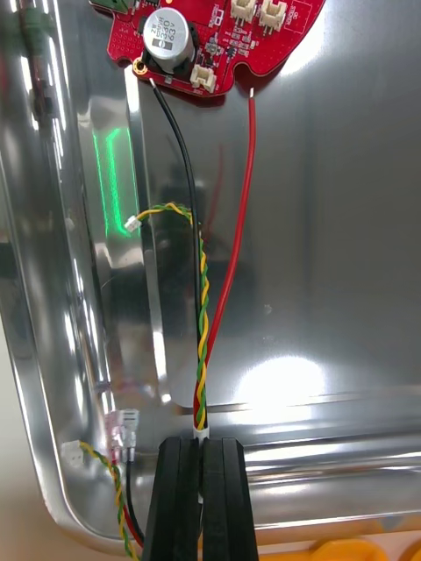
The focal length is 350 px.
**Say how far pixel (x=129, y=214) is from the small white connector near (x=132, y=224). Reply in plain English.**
My estimate is 5mm.

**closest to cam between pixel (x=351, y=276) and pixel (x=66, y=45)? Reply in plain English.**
Pixel (x=66, y=45) is closer to the camera.

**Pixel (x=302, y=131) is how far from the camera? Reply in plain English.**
146mm from the camera.

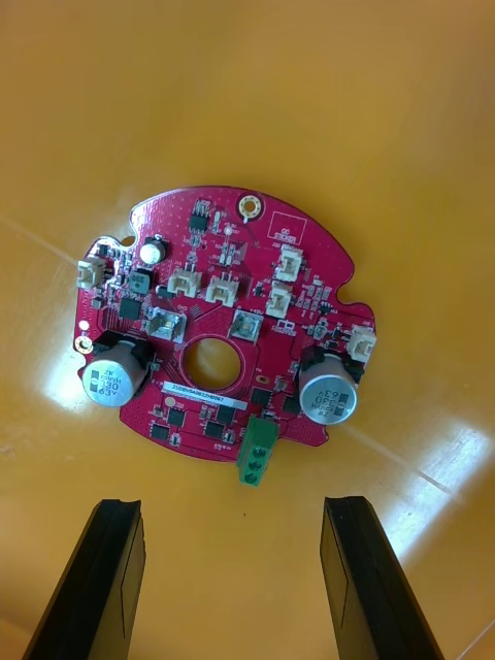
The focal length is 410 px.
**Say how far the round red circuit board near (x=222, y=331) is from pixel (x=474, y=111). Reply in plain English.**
My estimate is 98mm.

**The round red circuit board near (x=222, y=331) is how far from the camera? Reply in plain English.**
125mm from the camera.

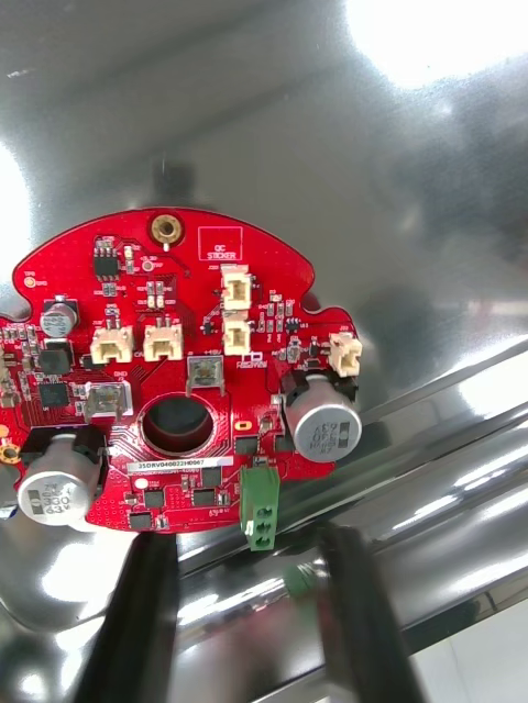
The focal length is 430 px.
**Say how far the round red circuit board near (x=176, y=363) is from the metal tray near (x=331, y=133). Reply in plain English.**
My estimate is 67mm.

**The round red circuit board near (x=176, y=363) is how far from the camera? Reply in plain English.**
101mm from the camera.

